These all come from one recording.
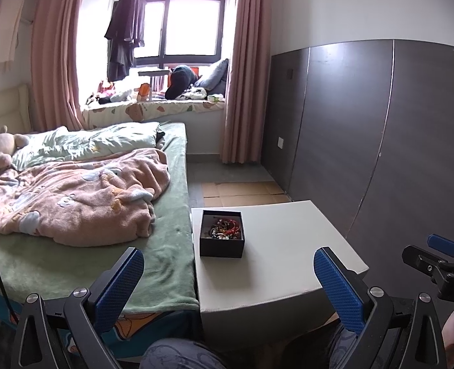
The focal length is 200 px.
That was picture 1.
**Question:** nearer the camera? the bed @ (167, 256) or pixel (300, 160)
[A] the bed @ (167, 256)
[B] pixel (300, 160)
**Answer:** [A] the bed @ (167, 256)

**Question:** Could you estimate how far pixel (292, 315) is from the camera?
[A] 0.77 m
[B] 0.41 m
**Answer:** [B] 0.41 m

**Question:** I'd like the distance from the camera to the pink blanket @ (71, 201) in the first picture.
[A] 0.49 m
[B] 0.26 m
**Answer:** [A] 0.49 m

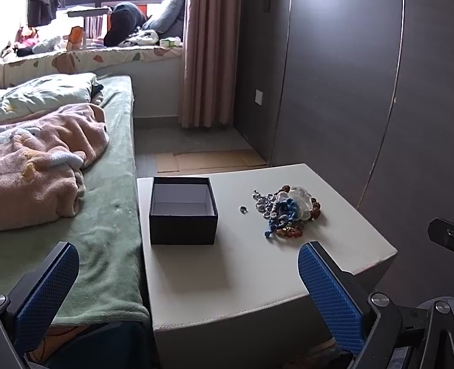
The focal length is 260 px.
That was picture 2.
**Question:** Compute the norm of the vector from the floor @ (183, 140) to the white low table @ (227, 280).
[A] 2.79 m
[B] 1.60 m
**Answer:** [B] 1.60 m

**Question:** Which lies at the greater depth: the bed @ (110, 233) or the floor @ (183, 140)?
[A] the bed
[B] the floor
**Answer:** [B] the floor

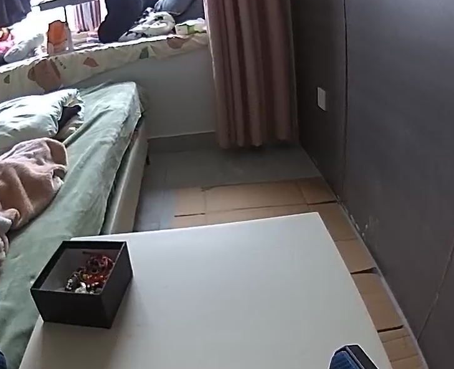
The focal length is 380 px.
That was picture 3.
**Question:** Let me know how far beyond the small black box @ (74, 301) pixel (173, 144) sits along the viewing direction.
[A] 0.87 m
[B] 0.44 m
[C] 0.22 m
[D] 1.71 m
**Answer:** [D] 1.71 m

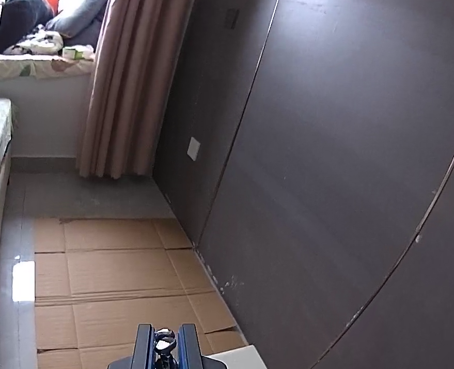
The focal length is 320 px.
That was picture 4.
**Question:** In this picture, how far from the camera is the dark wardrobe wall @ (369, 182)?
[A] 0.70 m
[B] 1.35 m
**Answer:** [A] 0.70 m

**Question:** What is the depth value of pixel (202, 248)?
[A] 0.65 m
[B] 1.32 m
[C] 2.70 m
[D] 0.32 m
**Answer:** [B] 1.32 m

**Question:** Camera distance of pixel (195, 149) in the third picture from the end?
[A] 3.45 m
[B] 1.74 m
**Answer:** [B] 1.74 m

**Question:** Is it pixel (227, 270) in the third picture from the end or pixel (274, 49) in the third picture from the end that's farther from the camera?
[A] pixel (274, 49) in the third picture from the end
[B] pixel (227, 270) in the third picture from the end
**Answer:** [A] pixel (274, 49) in the third picture from the end

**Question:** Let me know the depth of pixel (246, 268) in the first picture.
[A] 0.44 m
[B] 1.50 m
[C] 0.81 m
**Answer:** [A] 0.44 m

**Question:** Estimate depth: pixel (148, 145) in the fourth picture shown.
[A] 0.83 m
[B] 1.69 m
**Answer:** [B] 1.69 m

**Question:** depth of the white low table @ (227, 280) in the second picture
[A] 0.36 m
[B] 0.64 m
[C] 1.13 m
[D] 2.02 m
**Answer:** [A] 0.36 m

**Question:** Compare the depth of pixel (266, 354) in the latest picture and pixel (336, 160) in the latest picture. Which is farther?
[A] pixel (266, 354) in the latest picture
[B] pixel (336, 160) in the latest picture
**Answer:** [A] pixel (266, 354) in the latest picture

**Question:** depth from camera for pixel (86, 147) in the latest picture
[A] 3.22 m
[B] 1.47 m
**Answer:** [B] 1.47 m

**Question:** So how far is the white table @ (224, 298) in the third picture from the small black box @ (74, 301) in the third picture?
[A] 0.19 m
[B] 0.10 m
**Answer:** [A] 0.19 m

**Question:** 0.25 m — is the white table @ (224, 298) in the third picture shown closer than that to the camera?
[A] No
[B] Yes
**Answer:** [A] No

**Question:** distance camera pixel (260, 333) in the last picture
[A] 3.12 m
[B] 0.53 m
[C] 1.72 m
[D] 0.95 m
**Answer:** [D] 0.95 m

